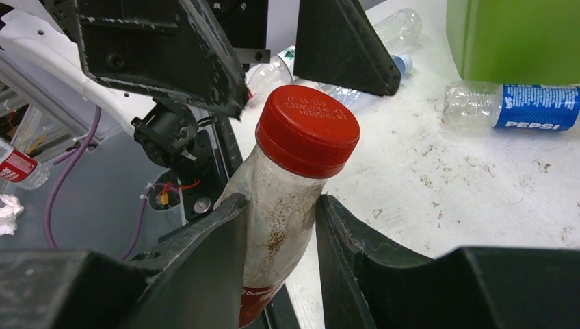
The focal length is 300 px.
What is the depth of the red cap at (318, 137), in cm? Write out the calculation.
Real size ≈ 3.6 cm
Opposite edges: (263, 110), (350, 154)
Size in the image = √((350 − 263)² + (154 − 110)²) = 97 px
Distance = focal length × real size ÷ size in the image = 300 × 3.6 ÷ 97 = 11.1 cm
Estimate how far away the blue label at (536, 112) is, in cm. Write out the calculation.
Real size ≈ 5.3 cm
Opposite edges: (536, 128), (538, 85)
Size in the image = √((538 − 536)² + (128 − 85)²) = 43 px
Distance = focal length × real size ÷ size in the image = 300 × 5.3 ÷ 43 = 37.0 cm
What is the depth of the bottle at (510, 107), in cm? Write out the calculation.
Real size ≈ 5.4 cm
Opposite edges: (510, 127), (512, 84)
Size in the image = √((512 − 510)² + (127 − 84)²) = 43 px
Distance = focal length × real size ÷ size in the image = 300 × 5.4 ÷ 43 = 37.7 cm
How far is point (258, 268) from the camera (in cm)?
13.5
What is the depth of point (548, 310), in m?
0.03
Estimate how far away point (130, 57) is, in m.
0.12
